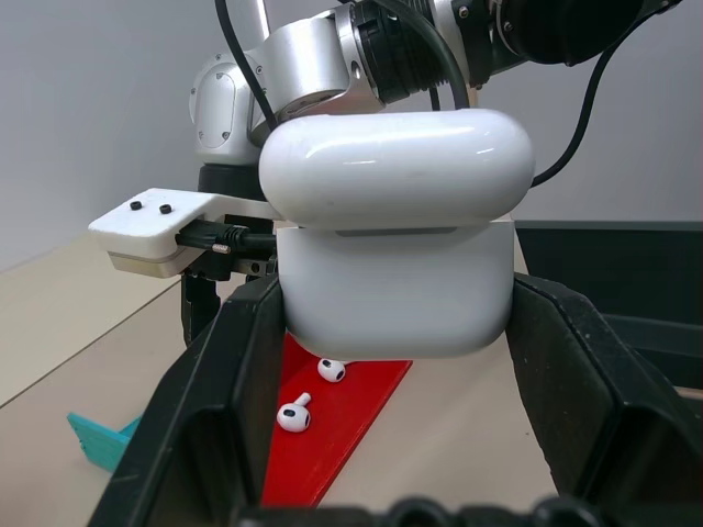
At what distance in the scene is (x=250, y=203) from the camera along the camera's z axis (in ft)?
0.760

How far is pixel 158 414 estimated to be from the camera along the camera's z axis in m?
0.061

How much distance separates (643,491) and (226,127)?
242 millimetres

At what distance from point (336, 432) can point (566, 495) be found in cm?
18.0

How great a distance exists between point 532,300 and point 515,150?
0.096 ft

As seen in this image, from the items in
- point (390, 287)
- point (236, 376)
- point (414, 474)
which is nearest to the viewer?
point (236, 376)

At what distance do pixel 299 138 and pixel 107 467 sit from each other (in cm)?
23.9

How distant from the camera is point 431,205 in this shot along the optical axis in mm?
75

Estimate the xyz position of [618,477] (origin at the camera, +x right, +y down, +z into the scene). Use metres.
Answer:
(0.039, 0.031, 0.062)

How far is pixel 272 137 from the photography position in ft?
0.256

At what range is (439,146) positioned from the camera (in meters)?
0.071

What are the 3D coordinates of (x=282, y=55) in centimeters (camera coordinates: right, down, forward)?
(-3.8, -11.6, 23.7)

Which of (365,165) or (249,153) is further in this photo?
(249,153)

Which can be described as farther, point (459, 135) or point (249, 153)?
point (249, 153)

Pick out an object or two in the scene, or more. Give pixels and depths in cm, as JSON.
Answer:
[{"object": "white case", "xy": [395, 240], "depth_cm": 8.6}]

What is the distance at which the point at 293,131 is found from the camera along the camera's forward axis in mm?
76

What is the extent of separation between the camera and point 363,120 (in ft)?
0.250

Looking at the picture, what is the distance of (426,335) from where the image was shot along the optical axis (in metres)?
0.088
